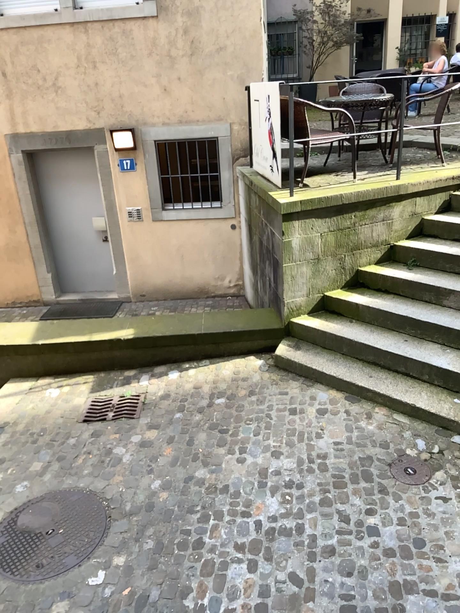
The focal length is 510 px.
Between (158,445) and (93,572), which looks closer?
(93,572)

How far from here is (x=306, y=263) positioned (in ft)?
15.4

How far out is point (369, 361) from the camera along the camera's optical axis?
4.36 metres

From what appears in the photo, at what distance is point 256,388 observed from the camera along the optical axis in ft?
14.5

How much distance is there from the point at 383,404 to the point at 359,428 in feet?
1.12

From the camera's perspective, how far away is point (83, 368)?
493 cm

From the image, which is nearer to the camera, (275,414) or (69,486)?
(69,486)

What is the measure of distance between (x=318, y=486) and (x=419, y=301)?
2.04 m

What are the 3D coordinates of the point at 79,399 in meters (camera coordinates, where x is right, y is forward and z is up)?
(-1.32, 4.52, -0.88)

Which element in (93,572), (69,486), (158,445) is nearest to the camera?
(93,572)

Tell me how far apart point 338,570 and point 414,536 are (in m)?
0.49

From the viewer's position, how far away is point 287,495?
3.24 meters

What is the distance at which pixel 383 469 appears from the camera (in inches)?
132

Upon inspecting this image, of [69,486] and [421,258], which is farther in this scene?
[421,258]

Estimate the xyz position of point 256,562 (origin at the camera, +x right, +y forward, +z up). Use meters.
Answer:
(0.15, 2.81, -1.45)

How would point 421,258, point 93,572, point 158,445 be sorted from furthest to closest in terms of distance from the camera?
point 421,258
point 158,445
point 93,572

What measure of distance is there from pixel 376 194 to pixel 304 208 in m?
0.73

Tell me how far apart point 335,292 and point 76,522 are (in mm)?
2937

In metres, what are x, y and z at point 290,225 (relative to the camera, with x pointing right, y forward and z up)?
(0.54, 4.57, 0.67)

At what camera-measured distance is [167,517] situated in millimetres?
3184

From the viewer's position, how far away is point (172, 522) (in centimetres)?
314

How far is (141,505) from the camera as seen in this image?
3.30m

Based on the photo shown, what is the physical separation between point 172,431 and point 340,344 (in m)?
1.63
